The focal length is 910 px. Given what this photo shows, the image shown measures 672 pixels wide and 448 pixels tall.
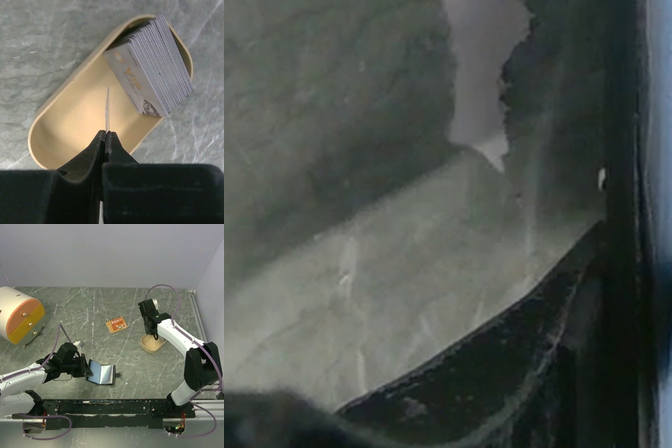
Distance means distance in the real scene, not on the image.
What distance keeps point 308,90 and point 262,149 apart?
12 millimetres

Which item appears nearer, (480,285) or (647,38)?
(647,38)

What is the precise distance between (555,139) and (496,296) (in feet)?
0.114

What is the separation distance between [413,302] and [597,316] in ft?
0.251

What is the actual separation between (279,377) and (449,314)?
0.106ft

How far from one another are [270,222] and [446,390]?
8.4 cm

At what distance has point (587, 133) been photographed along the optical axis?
18.3 cm

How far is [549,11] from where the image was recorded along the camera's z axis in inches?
6.56

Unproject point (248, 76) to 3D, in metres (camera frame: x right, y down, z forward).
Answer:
(-0.030, -0.023, 0.150)

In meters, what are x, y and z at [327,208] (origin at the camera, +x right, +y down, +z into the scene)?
(-0.019, -0.003, 0.166)

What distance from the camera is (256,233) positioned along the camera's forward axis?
163mm

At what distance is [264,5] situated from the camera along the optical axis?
14.6cm

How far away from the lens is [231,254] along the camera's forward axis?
16.2cm

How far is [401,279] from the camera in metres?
0.179

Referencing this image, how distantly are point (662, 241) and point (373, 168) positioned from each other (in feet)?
0.196

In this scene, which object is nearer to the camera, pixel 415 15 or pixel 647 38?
pixel 647 38

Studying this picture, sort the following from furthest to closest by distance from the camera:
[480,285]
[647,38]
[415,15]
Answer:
1. [480,285]
2. [415,15]
3. [647,38]

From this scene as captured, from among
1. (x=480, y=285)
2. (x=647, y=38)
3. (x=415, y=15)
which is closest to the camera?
(x=647, y=38)

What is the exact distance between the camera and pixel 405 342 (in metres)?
0.186

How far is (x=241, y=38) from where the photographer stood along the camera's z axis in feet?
0.484

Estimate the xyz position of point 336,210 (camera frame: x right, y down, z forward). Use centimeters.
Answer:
(-1.8, -0.3, 16.7)

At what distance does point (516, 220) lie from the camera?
0.184 m
